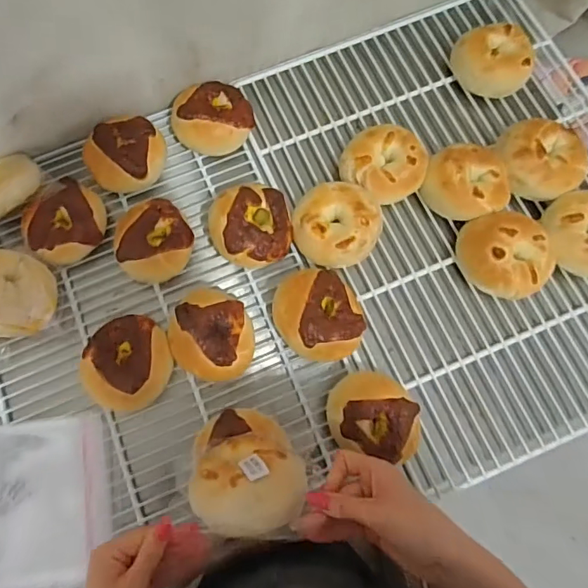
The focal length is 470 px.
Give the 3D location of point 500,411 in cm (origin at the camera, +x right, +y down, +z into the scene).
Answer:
(24.0, 13.6, 64.9)

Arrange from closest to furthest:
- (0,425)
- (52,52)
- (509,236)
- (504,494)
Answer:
(52,52), (0,425), (509,236), (504,494)

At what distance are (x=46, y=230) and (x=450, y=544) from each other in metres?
0.508

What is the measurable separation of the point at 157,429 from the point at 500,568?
0.378m

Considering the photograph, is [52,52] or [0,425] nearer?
[52,52]

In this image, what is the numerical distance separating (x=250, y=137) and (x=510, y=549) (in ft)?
4.248

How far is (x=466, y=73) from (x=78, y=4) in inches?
20.37

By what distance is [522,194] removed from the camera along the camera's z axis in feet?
2.216

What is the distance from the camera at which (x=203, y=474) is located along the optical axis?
453 mm

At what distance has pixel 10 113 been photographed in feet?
1.545

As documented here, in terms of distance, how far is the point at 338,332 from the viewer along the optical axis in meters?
0.577

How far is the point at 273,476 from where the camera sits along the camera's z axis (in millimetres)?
435

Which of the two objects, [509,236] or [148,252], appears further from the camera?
[509,236]

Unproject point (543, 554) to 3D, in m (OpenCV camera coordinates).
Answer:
(0.591, 0.629, 1.384)

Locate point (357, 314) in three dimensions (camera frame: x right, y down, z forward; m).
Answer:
(0.069, 0.020, 0.591)

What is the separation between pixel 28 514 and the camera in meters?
0.529

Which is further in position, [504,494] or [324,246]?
[504,494]

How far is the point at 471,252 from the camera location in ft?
2.083

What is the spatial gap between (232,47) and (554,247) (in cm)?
47.0

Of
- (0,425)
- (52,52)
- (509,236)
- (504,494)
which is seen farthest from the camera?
(504,494)

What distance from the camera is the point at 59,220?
0.538 m

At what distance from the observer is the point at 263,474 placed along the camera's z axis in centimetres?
43.3

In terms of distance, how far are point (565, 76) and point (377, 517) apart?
0.659 metres
